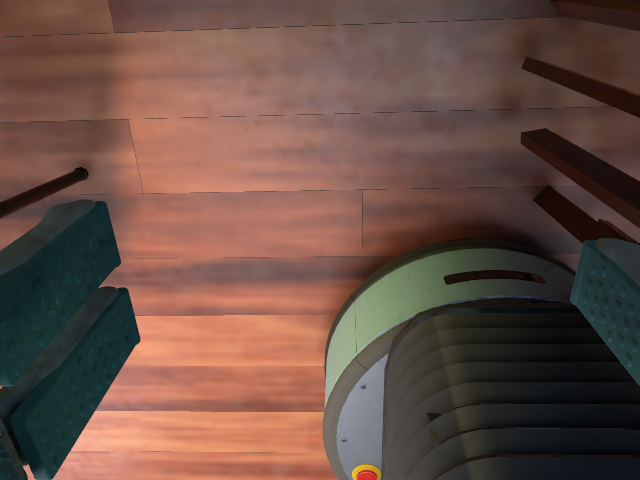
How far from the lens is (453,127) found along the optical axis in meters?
0.775

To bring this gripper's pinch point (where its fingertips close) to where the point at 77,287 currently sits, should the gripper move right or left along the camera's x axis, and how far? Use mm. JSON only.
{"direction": "left", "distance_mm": 62}

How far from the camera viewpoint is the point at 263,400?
1.056 metres

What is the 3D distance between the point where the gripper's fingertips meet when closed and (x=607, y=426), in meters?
0.465

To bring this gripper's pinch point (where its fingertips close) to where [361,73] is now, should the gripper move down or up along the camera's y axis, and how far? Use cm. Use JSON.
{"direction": "up", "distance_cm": 26.0}

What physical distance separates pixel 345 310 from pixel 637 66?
578mm

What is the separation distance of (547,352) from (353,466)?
15.13 inches

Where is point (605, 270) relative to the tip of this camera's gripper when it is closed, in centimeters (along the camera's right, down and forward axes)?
(6.0, -0.1, -1.8)

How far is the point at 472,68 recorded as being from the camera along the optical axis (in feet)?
2.408

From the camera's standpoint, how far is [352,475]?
791 millimetres

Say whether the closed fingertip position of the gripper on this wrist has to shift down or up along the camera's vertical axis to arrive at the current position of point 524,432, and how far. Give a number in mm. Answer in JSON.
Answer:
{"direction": "down", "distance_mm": 169}

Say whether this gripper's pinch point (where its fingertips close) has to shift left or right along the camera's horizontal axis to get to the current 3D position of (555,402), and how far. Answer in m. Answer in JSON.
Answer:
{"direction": "right", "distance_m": 0.233}

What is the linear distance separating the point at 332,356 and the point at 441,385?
294 millimetres

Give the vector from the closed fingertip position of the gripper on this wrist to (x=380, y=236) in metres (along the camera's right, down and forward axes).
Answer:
(0.100, -0.015, 0.734)

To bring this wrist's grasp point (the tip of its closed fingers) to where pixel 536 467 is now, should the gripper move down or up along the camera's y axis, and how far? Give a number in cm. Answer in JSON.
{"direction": "down", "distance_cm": 18.8}

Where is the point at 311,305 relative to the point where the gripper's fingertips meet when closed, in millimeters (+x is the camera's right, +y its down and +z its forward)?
(-23, 117, 807)

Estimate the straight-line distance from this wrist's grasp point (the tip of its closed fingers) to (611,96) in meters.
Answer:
0.468

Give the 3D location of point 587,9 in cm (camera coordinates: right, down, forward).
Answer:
(32.5, -28.0, 59.8)

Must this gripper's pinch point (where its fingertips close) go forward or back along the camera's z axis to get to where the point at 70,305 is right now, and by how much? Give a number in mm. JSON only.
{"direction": "back", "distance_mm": 23}

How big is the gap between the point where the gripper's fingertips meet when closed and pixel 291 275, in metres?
0.783
